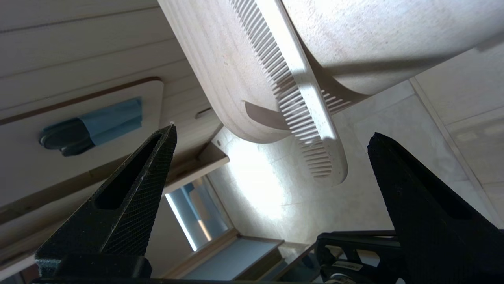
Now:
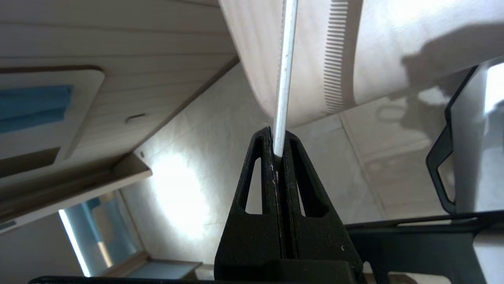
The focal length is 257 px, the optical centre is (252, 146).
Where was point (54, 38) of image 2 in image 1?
[113, 63]
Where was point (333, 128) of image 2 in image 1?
[404, 97]
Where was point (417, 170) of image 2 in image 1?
out of view
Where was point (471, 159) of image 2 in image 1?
out of view
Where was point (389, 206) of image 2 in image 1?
[489, 182]
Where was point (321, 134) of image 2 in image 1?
[390, 105]
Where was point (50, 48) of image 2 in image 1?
[113, 71]
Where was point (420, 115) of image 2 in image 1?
out of view
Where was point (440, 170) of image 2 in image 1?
out of view
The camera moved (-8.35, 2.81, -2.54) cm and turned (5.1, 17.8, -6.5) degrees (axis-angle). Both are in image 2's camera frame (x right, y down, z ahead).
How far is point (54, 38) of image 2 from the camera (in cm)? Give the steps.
Match in image 1: (113, 63)
Lens distortion: small
Corrected for the turn = (113, 63) rotated by (-5.1, -17.8, 6.5) degrees = (5, 47)
Parallax in x = 5 − 54 = -49 px
Pixels from centre = 5 − 252 = -247 px
Depth = (focal length × move right − pixels from centre × move ahead) ÷ parallax = (257 × (-8.35) − (-247) × (-2.54)) ÷ (-49) = (-2145.95 − 627.38) ÷ (-49) = -2773.33 ÷ (-49) = 56.6 cm
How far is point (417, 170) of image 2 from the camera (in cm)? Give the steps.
Match in image 1: out of view, so can't triangulate
Depth ≈ 85.7 cm
